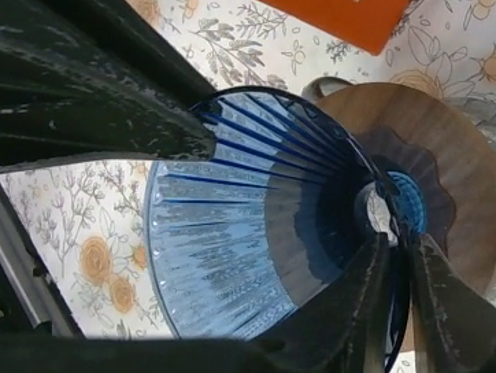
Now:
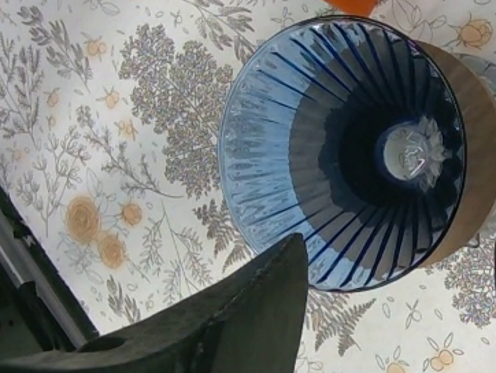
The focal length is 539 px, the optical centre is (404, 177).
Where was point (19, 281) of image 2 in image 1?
[36, 321]
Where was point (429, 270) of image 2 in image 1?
hidden
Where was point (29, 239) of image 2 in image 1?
[48, 277]
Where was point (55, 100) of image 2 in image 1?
hidden
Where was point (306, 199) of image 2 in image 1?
[288, 269]
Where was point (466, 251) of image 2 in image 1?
hidden
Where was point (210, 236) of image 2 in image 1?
hidden
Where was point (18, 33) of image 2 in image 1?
hidden
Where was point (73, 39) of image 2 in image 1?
hidden
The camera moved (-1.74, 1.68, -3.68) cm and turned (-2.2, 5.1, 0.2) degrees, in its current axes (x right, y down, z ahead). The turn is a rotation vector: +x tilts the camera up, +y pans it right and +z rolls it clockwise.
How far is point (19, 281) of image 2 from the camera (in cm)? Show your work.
In image 1: (36, 321)
Lens distortion: too large to triangulate
Depth by eye ~ 48.1 cm
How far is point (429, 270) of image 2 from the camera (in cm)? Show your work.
In image 1: hidden, so can't triangulate
Depth by eye ~ 34.0 cm
